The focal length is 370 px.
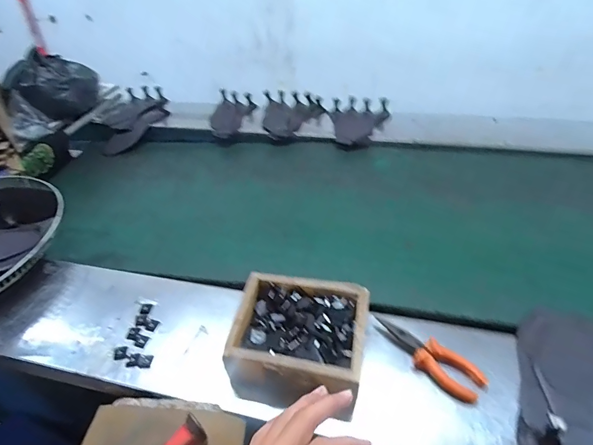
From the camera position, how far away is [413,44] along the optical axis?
2.247 metres

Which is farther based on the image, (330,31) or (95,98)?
(330,31)

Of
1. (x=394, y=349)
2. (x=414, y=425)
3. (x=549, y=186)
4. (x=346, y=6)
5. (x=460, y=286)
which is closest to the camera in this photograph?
(x=414, y=425)

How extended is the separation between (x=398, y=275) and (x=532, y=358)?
26.9 centimetres

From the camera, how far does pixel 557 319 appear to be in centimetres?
60.1

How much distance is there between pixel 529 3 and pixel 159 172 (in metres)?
2.209

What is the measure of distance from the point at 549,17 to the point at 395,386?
94.96 inches

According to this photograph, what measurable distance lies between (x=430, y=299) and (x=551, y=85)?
6.983ft

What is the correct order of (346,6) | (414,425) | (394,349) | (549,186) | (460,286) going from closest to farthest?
(414,425) < (394,349) < (460,286) < (549,186) < (346,6)

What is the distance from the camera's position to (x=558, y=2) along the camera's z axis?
2.078 meters

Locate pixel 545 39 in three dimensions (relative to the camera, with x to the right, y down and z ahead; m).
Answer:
(1.367, -1.010, 2.148)

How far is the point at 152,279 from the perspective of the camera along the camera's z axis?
0.662 metres

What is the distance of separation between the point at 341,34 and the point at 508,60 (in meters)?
0.973

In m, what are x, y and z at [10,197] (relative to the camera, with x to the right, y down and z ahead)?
(-0.596, -0.052, 0.734)

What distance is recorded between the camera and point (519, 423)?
478 mm

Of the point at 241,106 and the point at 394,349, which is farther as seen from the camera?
the point at 241,106

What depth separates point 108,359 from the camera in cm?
54.0

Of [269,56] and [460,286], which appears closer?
[460,286]

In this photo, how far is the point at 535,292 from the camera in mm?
662

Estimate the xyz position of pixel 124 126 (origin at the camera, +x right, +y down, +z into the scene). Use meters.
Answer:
(-0.589, -0.326, 1.230)

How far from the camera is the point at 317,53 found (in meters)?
2.189

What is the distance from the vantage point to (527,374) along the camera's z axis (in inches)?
20.36

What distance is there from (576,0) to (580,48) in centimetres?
24.2
